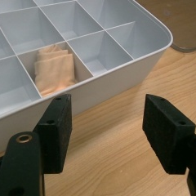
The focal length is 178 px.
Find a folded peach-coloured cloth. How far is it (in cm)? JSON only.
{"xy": [54, 69], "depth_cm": 20.0}
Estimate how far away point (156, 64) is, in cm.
30.9
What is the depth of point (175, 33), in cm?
37.1
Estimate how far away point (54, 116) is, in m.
0.078
